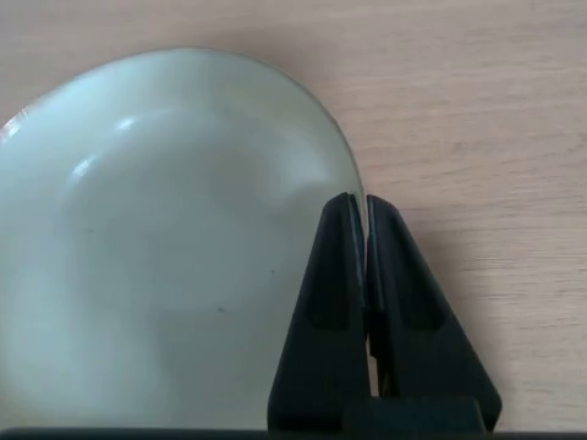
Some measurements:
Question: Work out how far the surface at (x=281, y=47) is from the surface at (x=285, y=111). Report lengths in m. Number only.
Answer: 0.078

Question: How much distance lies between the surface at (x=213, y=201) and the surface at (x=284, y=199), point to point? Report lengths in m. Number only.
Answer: 0.029

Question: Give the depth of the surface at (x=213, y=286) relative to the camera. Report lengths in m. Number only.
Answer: 0.157

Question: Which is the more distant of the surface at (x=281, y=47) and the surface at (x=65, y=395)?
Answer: surface at (x=281, y=47)

